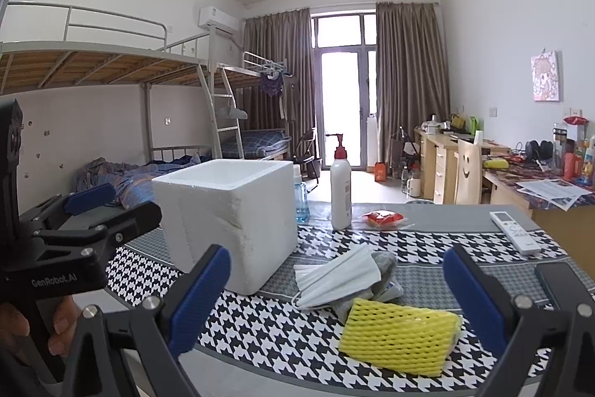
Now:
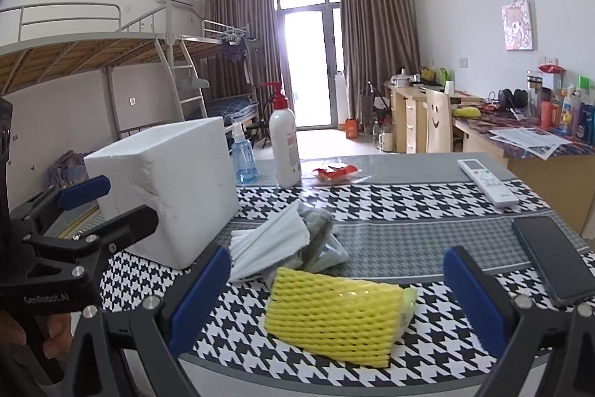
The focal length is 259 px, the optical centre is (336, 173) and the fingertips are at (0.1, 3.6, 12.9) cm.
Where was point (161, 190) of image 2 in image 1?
[243, 224]
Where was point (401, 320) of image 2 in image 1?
[453, 340]
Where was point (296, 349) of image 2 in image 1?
[365, 364]
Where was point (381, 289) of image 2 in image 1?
[440, 315]
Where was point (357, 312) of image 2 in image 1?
[420, 332]
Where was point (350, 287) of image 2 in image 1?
[416, 314]
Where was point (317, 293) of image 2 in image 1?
[389, 318]
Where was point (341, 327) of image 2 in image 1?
[407, 345]
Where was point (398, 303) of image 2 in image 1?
[453, 325]
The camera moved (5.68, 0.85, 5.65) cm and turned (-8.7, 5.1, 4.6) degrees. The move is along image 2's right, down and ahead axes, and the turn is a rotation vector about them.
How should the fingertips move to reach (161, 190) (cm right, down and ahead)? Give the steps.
Match in image 1: (243, 224)
Lens distortion: too large to triangulate
Depth ~ 23.6 cm
Right of the camera ~ -19.1 cm
Down from the camera ~ 1.9 cm
Offset = (right, down, depth) - fingertips = (-19.1, 1.9, 23.6) - (0.1, 3.6, 12.9) = (-19.2, -1.7, 10.7) cm
Between the fingers? no
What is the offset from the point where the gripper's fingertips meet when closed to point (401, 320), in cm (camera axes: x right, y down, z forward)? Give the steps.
Match in image 1: (453, 340)
Lens distortion: too large to triangulate
Depth ~ 17.3 cm
Right of the camera ~ 5.1 cm
Down from the camera ~ 11.4 cm
Offset = (right, down, depth) - fingertips = (5.1, 11.4, 17.3) - (0.1, 3.6, 12.9) = (5.0, 7.8, 4.4) cm
Between the fingers? no
